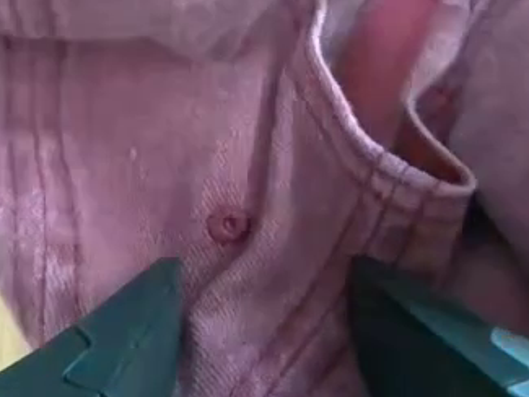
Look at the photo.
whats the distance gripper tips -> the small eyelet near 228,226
0.017 meters.

